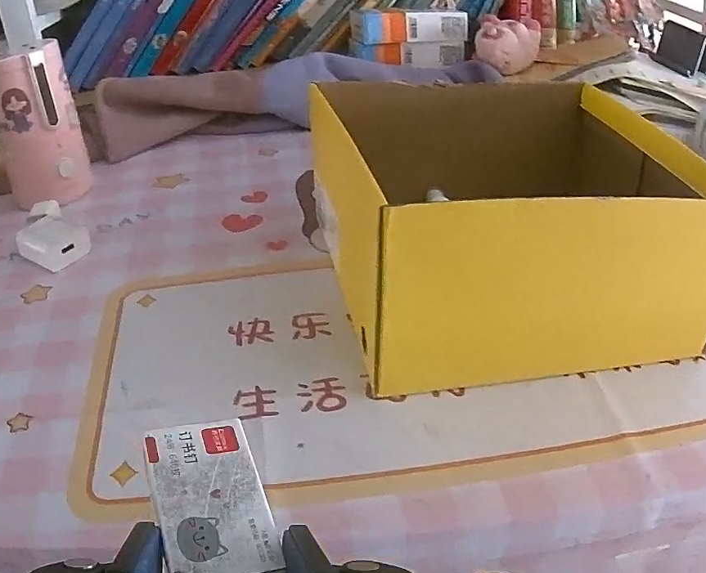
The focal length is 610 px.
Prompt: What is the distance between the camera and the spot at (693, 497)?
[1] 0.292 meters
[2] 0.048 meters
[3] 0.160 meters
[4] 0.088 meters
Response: 1

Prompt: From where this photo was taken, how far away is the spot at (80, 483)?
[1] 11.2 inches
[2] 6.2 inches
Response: 1

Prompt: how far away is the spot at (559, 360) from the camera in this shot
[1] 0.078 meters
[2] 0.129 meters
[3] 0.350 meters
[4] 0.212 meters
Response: 3

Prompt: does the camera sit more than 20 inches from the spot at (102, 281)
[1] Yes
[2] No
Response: 2

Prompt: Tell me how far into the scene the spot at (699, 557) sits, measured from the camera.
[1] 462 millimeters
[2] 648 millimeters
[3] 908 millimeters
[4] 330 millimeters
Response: 4

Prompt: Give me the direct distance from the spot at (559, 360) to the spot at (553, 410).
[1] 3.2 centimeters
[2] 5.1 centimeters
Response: 1

